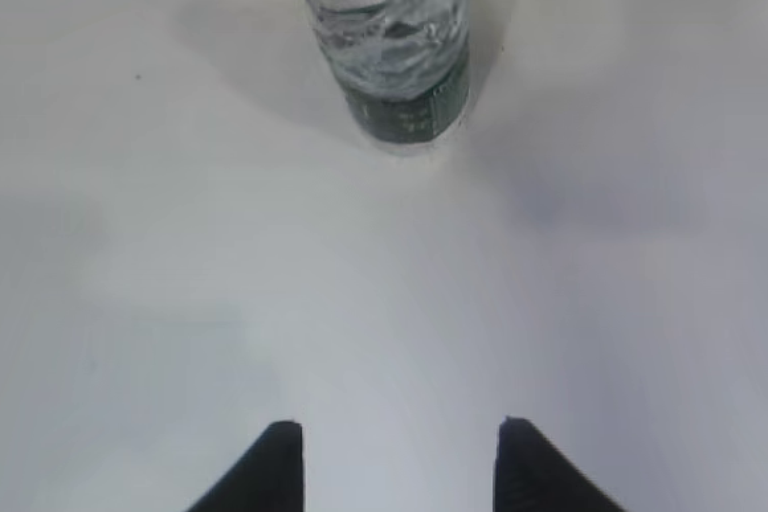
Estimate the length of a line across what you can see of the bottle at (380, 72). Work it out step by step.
Actual span ~ 5.8 cm
Edges: (331, 72), (468, 72)
Span in the image = 468 - 331 = 137 px
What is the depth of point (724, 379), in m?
0.303
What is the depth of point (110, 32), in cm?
37.1
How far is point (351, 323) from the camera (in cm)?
33.1
